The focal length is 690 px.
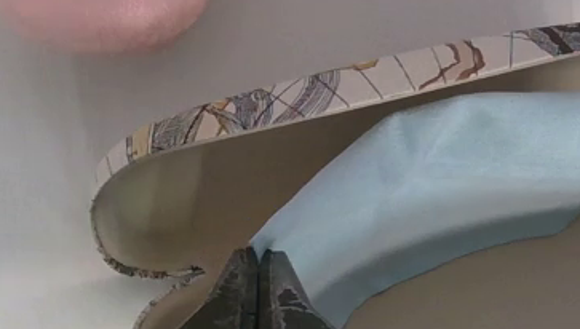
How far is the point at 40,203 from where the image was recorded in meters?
0.193

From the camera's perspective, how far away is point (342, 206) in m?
0.160

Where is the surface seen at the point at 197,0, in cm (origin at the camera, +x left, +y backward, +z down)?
(2.4, -18.0, -4.3)

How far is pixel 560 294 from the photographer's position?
18.7cm

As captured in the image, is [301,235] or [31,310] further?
[31,310]

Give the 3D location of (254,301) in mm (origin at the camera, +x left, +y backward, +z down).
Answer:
(6, -114, 23)

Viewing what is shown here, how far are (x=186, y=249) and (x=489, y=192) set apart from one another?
83mm

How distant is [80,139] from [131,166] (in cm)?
5.2

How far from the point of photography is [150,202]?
0.169 metres

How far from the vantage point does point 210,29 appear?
0.206m

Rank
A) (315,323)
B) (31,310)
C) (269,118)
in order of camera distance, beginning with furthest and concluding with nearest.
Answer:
(31,310)
(269,118)
(315,323)

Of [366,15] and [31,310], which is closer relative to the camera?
[31,310]

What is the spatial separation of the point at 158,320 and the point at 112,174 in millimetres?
58

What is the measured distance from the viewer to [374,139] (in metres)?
0.169

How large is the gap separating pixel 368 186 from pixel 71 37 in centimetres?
8.2

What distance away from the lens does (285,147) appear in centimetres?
16.8

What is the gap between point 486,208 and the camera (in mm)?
179
